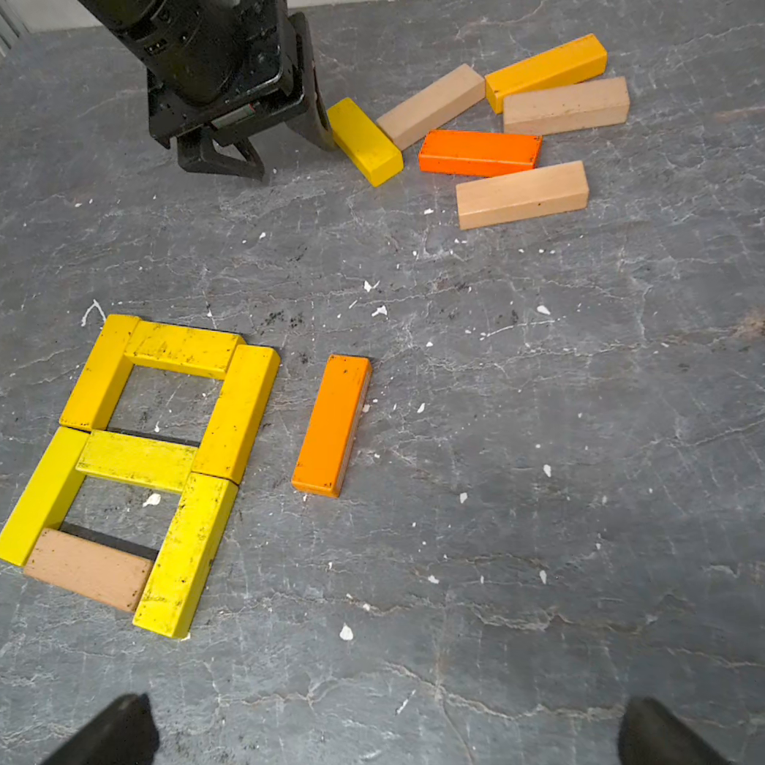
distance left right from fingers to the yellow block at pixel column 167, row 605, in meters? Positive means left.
0.132
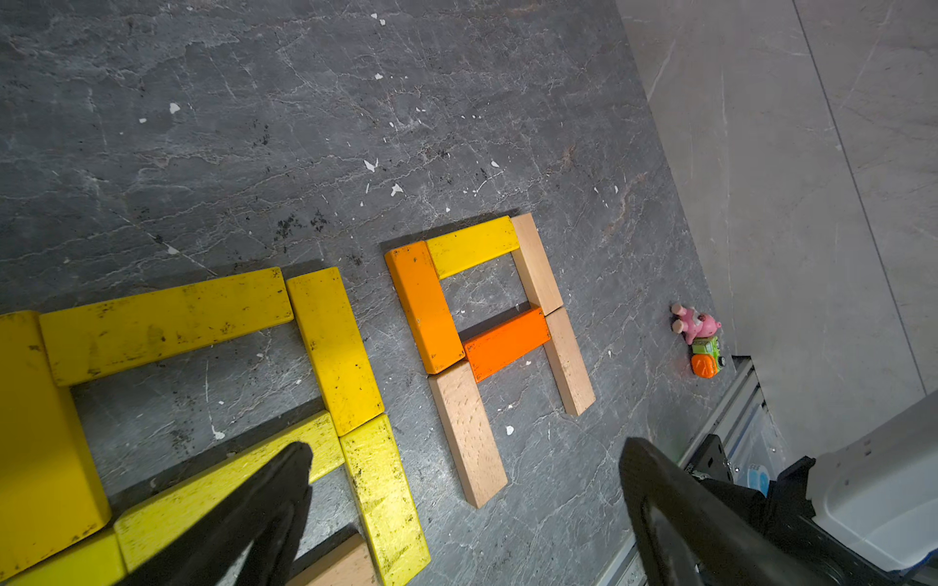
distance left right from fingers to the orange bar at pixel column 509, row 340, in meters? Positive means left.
-0.035
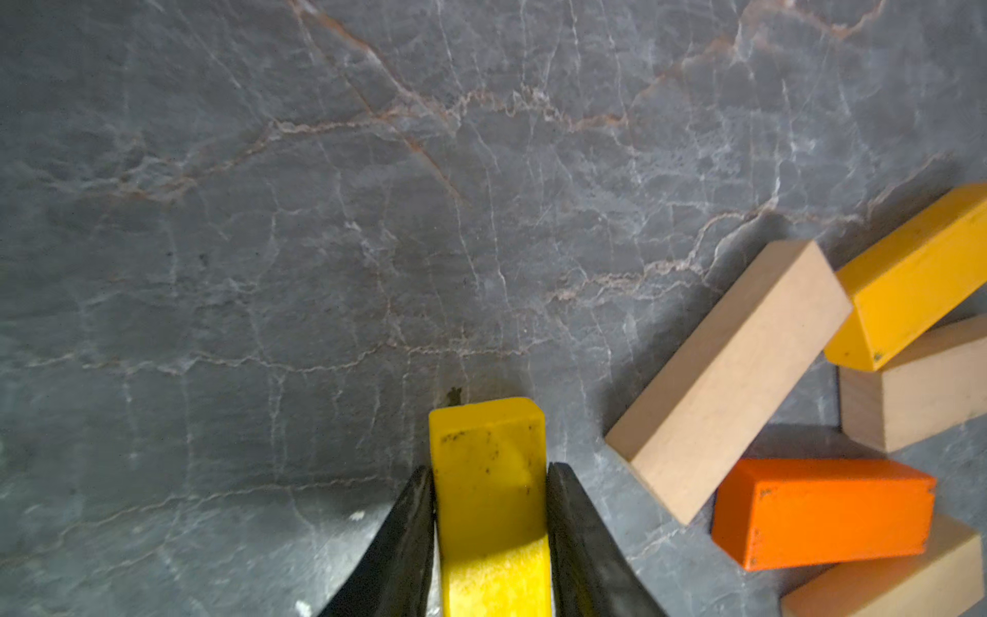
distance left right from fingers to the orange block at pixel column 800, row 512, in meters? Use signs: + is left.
-0.103
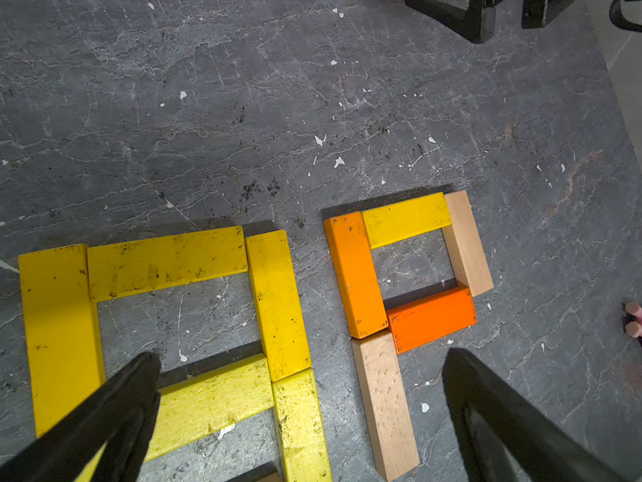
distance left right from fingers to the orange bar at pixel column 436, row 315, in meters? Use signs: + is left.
-0.112
